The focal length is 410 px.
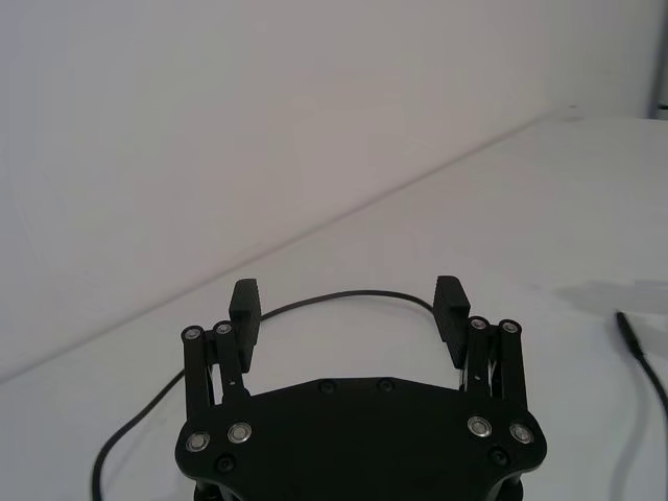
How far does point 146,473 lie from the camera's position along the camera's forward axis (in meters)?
0.28

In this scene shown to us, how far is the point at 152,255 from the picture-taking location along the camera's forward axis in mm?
432

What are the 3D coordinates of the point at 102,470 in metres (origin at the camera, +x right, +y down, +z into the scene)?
(-0.164, 0.155, 0.289)

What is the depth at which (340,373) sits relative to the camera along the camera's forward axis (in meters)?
0.32

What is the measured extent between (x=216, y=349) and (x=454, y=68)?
0.59 metres

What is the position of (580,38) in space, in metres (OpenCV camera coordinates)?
(0.455, -0.393, 0.745)

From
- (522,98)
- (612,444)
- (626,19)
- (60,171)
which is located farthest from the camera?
(626,19)

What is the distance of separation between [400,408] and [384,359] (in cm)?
22.1

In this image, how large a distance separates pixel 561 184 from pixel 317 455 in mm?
524

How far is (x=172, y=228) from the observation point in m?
0.43

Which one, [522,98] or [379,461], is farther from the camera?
[522,98]

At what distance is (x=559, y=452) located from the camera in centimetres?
22.7

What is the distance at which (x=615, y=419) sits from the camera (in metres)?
0.24

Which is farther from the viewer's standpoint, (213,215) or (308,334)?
(213,215)

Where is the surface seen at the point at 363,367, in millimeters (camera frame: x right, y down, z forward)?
(24, 90, 318)

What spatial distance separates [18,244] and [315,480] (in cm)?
38.9

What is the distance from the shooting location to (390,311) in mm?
369

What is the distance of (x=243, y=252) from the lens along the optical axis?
1.619 ft

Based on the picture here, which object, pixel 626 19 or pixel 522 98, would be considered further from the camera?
pixel 626 19

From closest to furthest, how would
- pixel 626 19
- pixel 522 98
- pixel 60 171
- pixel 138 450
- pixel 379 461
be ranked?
pixel 379 461 → pixel 138 450 → pixel 60 171 → pixel 522 98 → pixel 626 19

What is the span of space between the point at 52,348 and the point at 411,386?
0.42 m

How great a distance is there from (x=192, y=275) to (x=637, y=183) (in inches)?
20.48

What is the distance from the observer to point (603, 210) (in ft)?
1.42
